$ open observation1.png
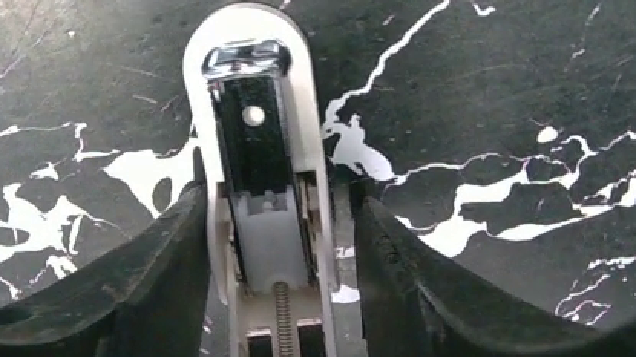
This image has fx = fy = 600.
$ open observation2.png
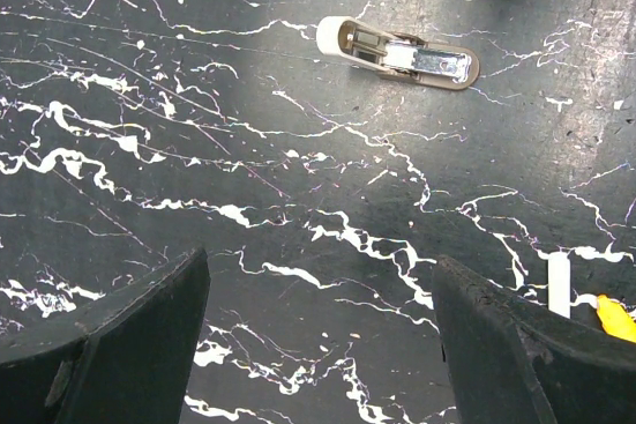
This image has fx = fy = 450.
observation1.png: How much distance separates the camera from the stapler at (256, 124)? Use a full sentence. The z-distance from the camera to the stapler at (256, 124) is 5in.
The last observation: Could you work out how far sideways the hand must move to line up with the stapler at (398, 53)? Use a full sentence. The side-to-side move that centers the gripper on the stapler at (398, 53) is 2in to the right.
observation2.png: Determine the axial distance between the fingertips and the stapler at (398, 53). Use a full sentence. The stapler at (398, 53) lies ahead of the gripper tips, along the gripper axis, by 7in.
